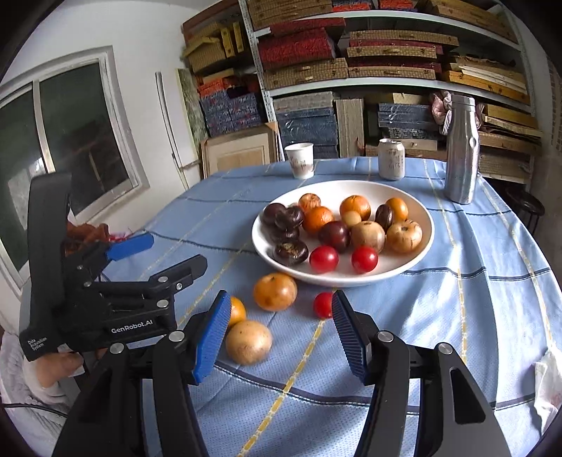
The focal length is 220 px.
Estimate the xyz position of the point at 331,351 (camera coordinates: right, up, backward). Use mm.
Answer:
(45, -102, -176)

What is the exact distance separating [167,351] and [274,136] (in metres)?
1.421

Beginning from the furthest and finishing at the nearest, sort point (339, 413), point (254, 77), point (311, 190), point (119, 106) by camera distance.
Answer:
point (254, 77) → point (119, 106) → point (311, 190) → point (339, 413)

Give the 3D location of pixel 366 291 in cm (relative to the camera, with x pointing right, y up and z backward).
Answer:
(9.3, -5.8, -22.3)

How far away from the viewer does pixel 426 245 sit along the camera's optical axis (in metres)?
0.208

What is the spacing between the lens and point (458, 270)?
0.663ft

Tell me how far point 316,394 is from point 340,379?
0.94 inches

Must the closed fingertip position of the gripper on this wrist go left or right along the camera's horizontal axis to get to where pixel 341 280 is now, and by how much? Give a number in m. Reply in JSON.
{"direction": "right", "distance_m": 0.055}

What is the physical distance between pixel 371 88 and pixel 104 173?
1828 millimetres

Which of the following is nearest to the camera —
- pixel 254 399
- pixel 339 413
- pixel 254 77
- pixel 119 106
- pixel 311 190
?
pixel 339 413

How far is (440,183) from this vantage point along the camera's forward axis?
0.396 metres

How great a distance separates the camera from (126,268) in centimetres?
35.6

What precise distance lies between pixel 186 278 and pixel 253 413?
12.4 centimetres

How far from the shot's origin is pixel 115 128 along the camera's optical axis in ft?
3.165

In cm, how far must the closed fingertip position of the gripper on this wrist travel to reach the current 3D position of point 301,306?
10.5

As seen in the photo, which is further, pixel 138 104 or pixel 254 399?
pixel 138 104

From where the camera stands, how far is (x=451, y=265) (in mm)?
211

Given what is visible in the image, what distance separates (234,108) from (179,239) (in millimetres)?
1418

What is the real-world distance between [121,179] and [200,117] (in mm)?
823

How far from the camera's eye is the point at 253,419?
0.129m

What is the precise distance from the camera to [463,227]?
0.258 m

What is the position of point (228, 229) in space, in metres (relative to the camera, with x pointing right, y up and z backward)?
(-0.100, 0.020, -0.398)

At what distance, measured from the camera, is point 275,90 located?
1169 mm

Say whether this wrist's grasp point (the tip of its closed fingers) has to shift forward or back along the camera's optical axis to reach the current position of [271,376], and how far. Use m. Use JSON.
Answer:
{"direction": "forward", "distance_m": 0.036}

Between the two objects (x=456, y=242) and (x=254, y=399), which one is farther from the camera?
(x=456, y=242)

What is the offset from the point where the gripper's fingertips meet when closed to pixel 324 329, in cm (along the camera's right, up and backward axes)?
(4.1, -5.2, -6.9)
